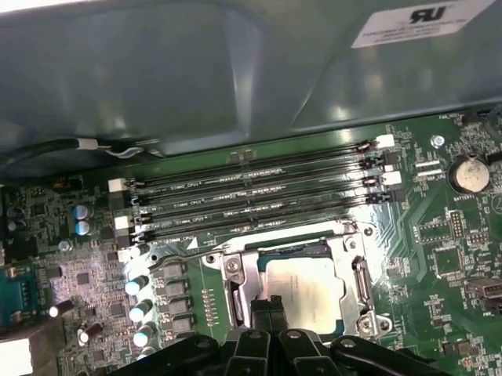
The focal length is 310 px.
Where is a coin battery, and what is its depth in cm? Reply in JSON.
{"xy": [469, 174], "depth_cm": 18.1}
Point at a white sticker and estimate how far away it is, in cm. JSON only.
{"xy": [416, 19], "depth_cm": 7.5}
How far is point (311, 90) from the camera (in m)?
0.12
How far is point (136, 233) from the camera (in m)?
0.17
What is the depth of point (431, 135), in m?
0.19
